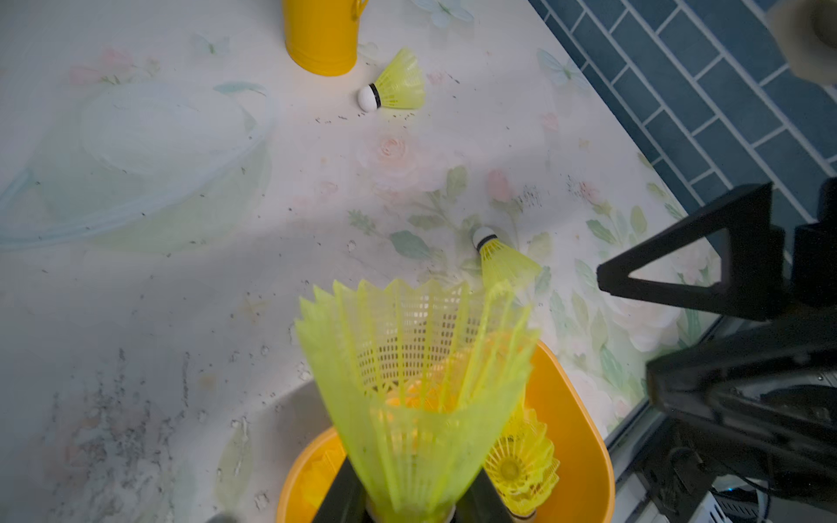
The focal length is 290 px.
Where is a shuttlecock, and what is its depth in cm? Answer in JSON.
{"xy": [396, 91], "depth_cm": 35.8}
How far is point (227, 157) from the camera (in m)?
0.305
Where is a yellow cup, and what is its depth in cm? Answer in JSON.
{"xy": [321, 22], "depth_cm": 32.5}
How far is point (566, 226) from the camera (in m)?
0.406
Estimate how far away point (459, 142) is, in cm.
40.1
